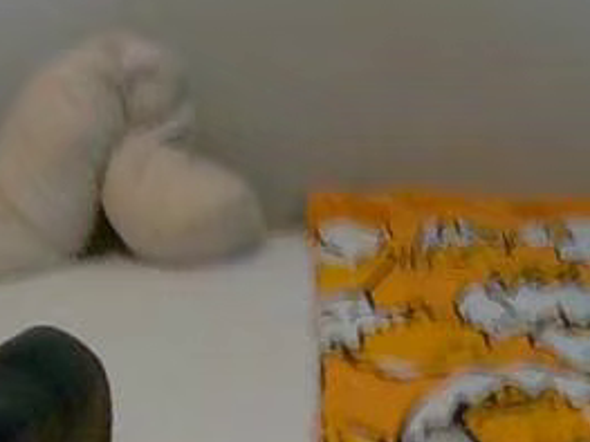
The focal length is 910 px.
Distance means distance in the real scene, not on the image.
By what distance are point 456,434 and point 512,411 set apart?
5.1 centimetres

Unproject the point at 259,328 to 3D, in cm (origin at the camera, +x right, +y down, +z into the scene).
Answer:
(-3.6, 10.7, 89.2)

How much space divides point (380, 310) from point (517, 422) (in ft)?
0.961

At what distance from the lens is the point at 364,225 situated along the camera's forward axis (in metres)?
1.211

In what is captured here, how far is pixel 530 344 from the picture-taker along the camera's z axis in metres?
0.769

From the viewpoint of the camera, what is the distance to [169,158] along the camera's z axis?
118.9cm

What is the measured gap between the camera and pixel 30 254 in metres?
1.160

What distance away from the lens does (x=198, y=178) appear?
3.842ft

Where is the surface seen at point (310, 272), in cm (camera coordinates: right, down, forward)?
(1.8, 6.4, 108.3)

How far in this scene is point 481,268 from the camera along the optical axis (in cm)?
102.1

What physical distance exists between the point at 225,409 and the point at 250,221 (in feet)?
1.641

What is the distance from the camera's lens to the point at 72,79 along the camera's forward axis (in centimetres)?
119.2

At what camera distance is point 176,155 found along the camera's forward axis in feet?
3.915

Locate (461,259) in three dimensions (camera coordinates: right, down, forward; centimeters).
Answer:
(19.2, 4.6, 105.4)

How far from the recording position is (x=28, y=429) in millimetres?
78

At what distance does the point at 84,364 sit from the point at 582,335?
742 mm

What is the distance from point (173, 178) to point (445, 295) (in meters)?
0.408
